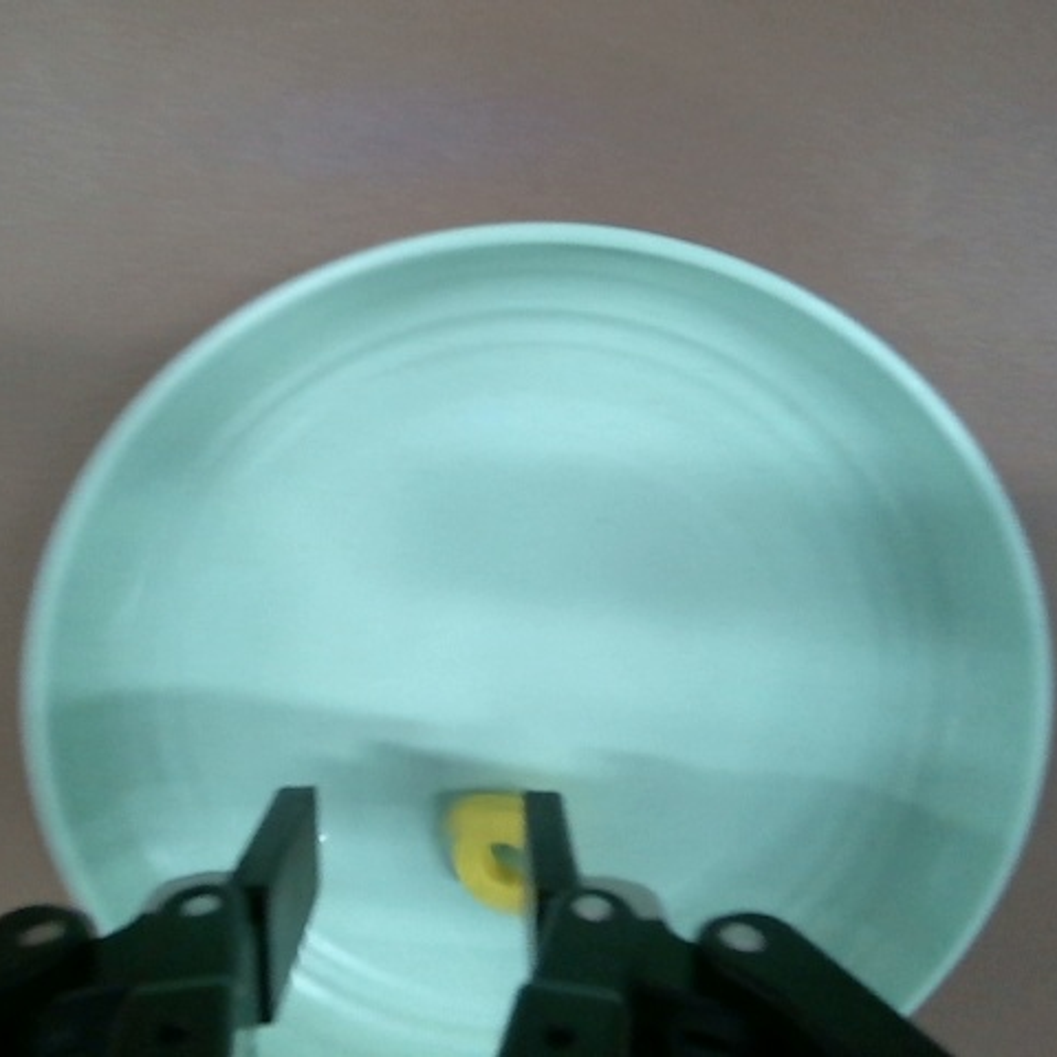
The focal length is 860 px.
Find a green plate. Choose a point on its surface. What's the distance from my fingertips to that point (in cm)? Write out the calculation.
Where the fingertips would meet: pixel (422, 842), depth ≈ 16.4 cm
Green plate: pixel (542, 551), depth ≈ 17.9 cm
Ahead = object depth - fingertip depth = 17.9 - 16.4 = 1.5 cm
Right of the fingertips ≈ 2.4 cm
Down from the fingertips ≈ -5.6 cm
Straight-line distance = √(ahead² + right² + down²) = √(1.5² + 2.4² + (-5.6)²) = 6.3 cm
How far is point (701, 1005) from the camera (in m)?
0.104
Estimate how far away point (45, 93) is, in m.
0.164
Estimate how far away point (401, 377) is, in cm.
16.8
